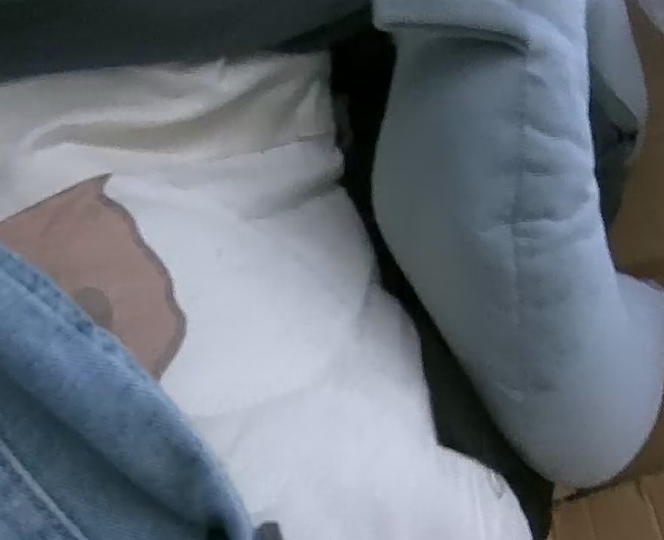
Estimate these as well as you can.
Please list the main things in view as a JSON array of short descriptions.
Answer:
["blue denim fabric", "white fabric with a brown printed shape", "light grey-blue padded fabric item", "dark grey fabric", "brown cardboard"]
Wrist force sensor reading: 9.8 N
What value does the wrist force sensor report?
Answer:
The wrist force sensor reports a value of 9.8 N.
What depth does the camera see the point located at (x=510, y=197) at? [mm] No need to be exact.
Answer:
215
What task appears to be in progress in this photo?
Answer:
The task appears to involve handling or sorting a pile of clothing and other fabric items.
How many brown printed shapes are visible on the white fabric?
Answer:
There is one brown printed shape visible on the white fabric.
